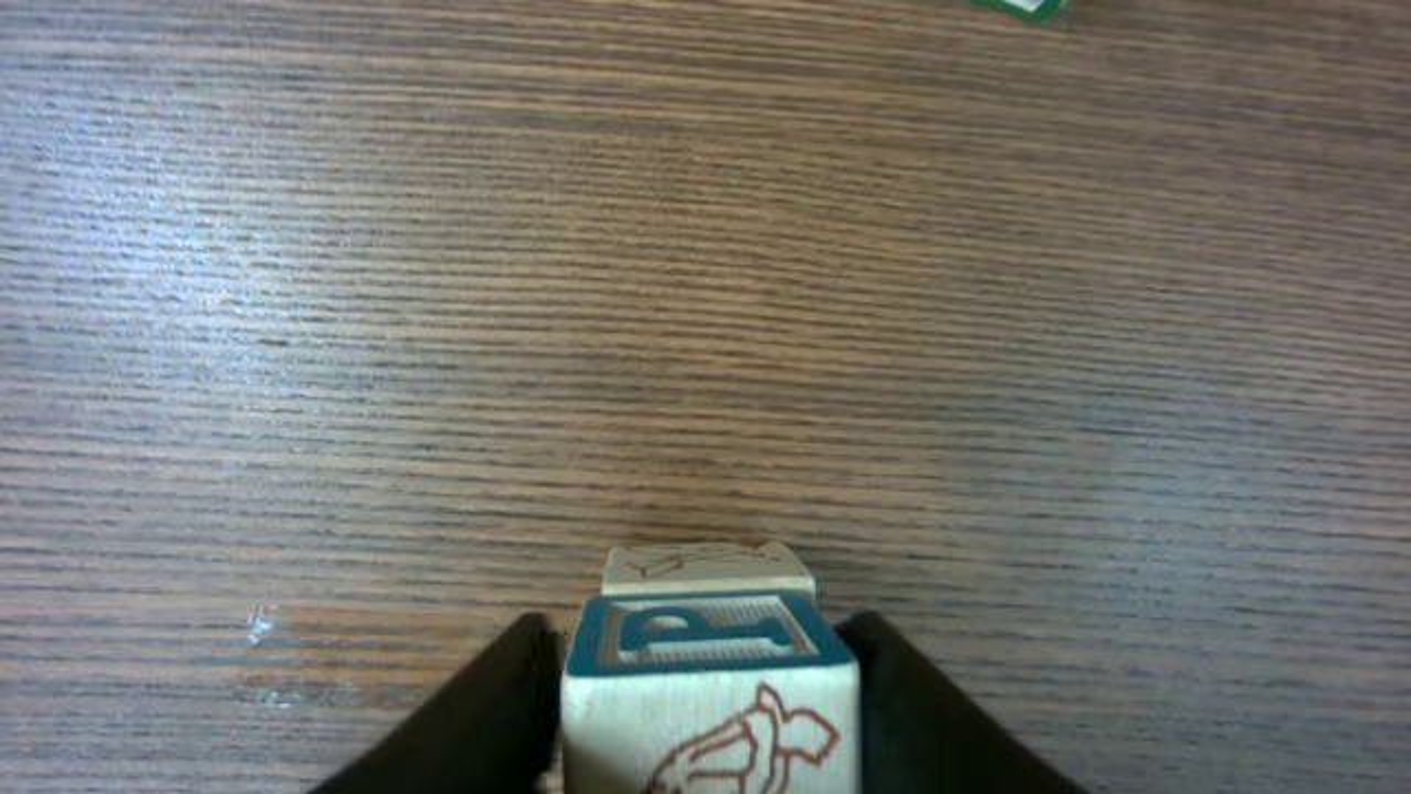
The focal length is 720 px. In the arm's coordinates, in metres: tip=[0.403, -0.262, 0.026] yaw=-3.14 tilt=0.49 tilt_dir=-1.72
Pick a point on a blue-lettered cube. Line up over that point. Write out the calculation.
Blue-lettered cube: pixel (708, 673)
Spot straight below the gripper: (700, 651)
Gap right in the picture: about -0.001 m
Gap up in the picture: about 0.006 m (as if seen from straight overhead; perspective puts the point's pixel below the landing spot)
Picture right, in the arm's axes = (cos(yaw), sin(yaw)) = (cos(-3.14), sin(-3.14)) = (-1.000, -0.002)
Picture up, in the arm's axes = (-sin(yaw), cos(yaw)) = (0.002, -1.000)
Move = gap right * picture right + gap up * picture up = -0.001 * (-1.000, -0.002) + 0.006 * (0.002, -1.000) = (0.001, -0.006) m
Goal = tip + move = (0.403, -0.262) + (0.001, -0.006) = (0.404, -0.268) m
Distance to move = sqrt(0.001^2 + (-0.006)^2) = 0.006 m
Lined up to begin with (within 0.02 m)? 0.006 < 0.02, so yes
